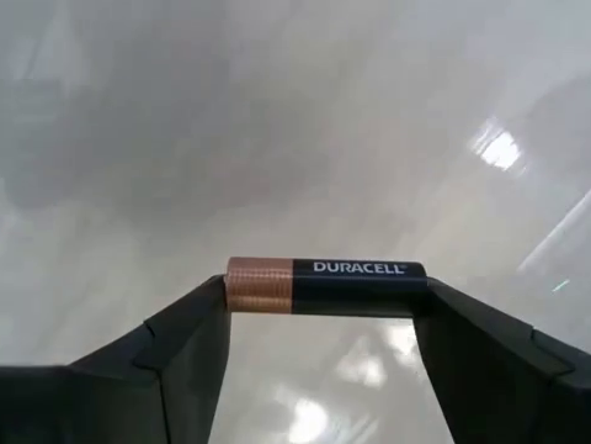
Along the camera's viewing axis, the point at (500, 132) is 14.8 cm out.
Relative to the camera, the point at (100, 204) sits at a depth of 11.5 cm.
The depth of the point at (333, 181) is 13.6 cm.
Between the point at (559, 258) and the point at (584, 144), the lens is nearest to the point at (584, 144).
